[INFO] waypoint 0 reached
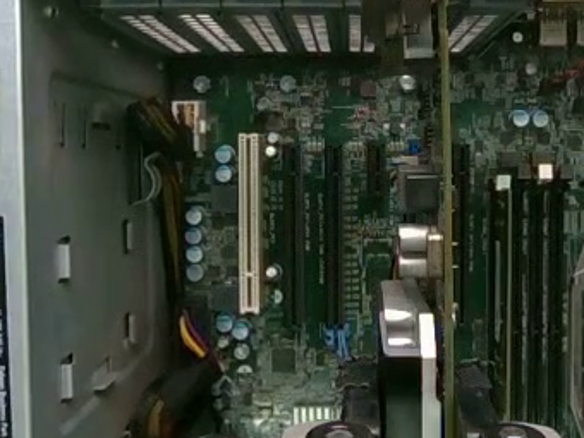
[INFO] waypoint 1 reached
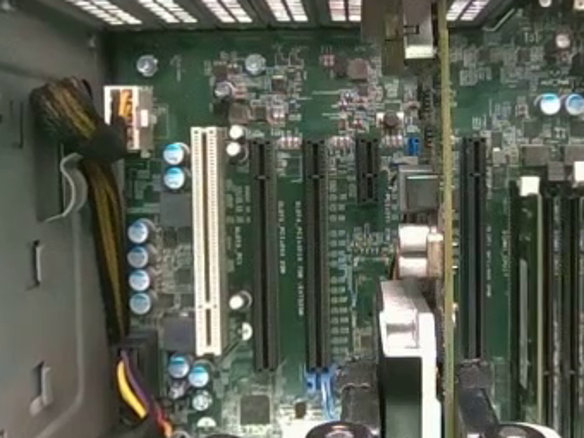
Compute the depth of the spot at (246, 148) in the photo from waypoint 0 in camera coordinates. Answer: Along the camera's viewing axis, the spot at (246, 148) in the photo from waypoint 0 is 32.1 cm out.
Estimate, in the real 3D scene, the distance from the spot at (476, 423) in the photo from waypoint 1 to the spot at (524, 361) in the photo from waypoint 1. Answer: In the real scene, the spot at (476, 423) in the photo from waypoint 1 and the spot at (524, 361) in the photo from waypoint 1 are separated by 15.5 cm, point to point.
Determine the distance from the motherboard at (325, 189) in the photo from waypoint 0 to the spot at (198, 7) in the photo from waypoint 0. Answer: The estimated distance from the spot at (198, 7) in the photo from waypoint 0 to the motherboard at (325, 189) in the photo from waypoint 0 is 12.8 cm.
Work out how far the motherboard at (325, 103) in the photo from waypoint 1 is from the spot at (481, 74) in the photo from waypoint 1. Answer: The real-world distance between the motherboard at (325, 103) in the photo from waypoint 1 and the spot at (481, 74) in the photo from waypoint 1 is approximately 6.2 cm.
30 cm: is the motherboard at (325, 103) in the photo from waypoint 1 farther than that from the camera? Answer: No
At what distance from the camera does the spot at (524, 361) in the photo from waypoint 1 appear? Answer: The distance from the camera to the spot at (524, 361) in the photo from waypoint 1 is 26.0 cm.
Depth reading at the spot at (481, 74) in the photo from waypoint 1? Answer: From where the picture was taken, the spot at (481, 74) in the photo from waypoint 1 is about 25.4 cm away.
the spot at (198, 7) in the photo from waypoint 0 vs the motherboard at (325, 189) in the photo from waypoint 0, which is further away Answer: From the camera's viewpoint, the farther of the spot at (198, 7) in the photo from waypoint 0 and the motherboard at (325, 189) in the photo from waypoint 0 is the motherboard at (325, 189) in the photo from waypoint 0.
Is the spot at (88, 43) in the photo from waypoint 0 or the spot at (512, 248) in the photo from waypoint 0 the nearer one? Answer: Of the spot at (88, 43) in the photo from waypoint 0 and the spot at (512, 248) in the photo from waypoint 0, the lower depth value goes to the spot at (88, 43) in the photo from waypoint 0.
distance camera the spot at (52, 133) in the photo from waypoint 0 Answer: Judging by eye, the spot at (52, 133) in the photo from waypoint 0 is 21.4 cm from the camera.
